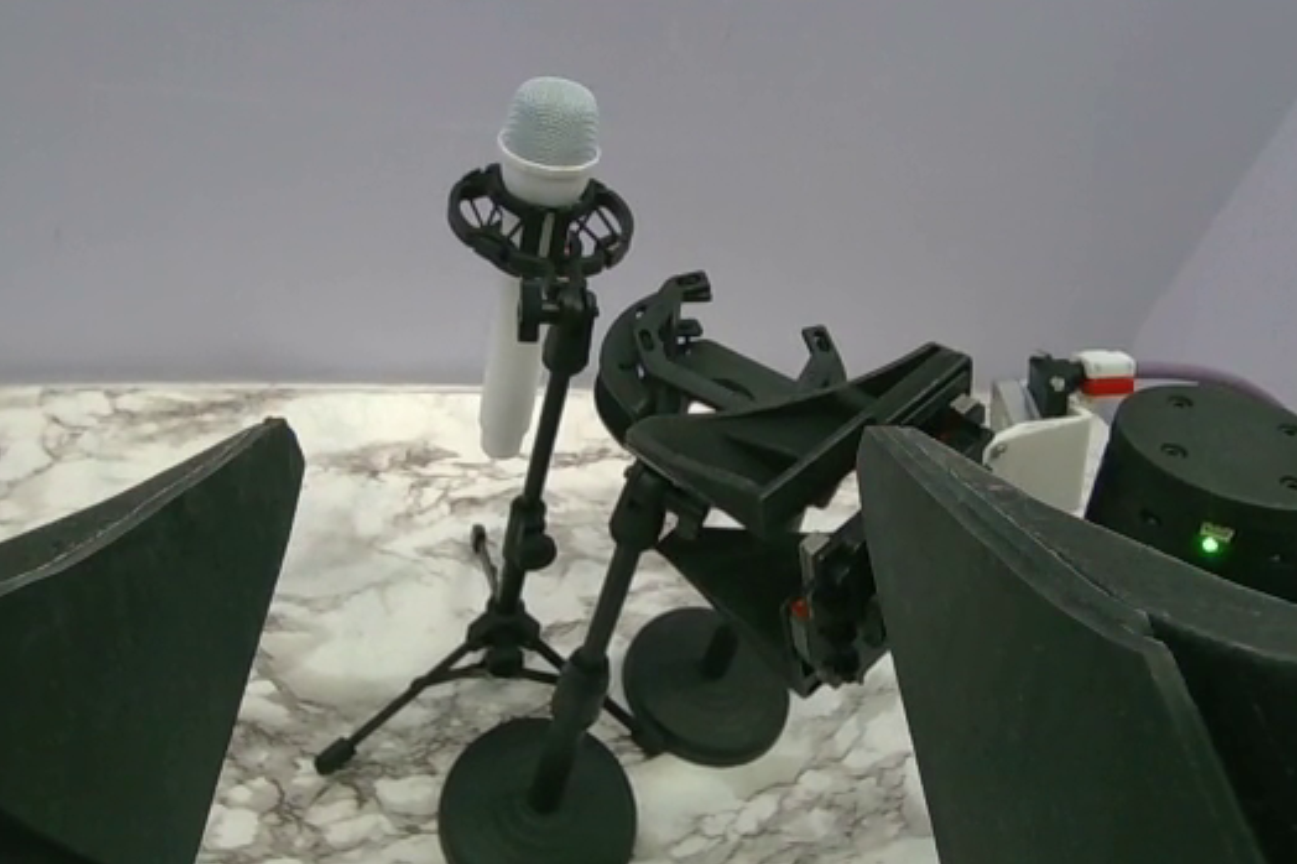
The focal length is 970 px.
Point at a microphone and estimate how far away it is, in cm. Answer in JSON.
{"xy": [550, 152], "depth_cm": 45.4}
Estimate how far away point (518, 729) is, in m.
0.562
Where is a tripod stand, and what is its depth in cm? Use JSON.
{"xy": [550, 246], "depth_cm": 48.4}
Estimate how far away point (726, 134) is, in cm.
73.4
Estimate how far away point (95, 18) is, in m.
0.578
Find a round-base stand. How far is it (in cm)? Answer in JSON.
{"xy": [704, 696], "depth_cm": 60.6}
